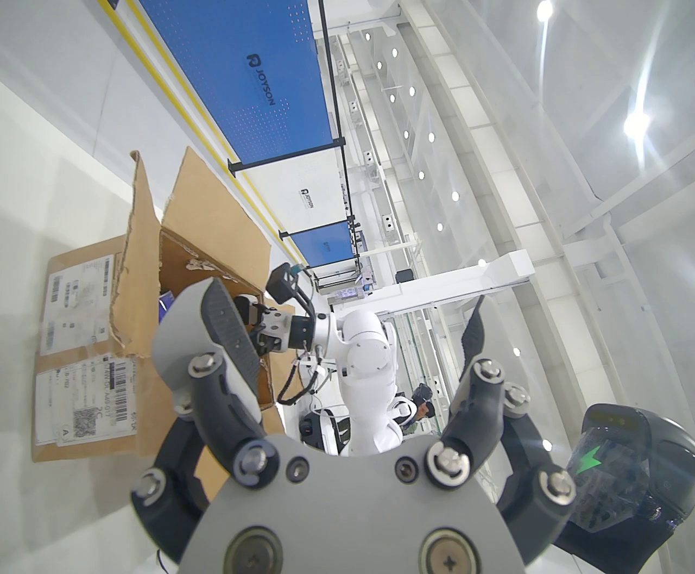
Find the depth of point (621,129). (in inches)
158.9 inches
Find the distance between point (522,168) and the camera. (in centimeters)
595.9 centimeters
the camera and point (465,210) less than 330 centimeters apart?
no
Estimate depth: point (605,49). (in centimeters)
369.4 centimeters
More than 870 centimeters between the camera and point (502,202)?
no
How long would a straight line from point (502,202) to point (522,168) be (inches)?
37.5 inches
